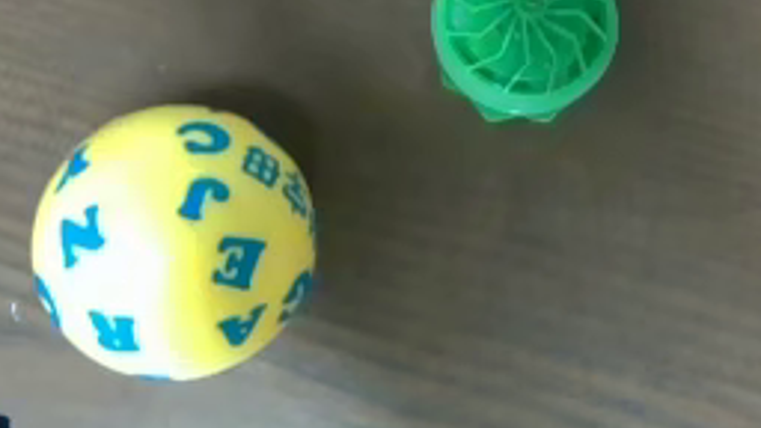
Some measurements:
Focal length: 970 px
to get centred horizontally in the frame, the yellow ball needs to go right.
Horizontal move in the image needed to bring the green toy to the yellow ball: left.
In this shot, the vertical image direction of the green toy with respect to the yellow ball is up.
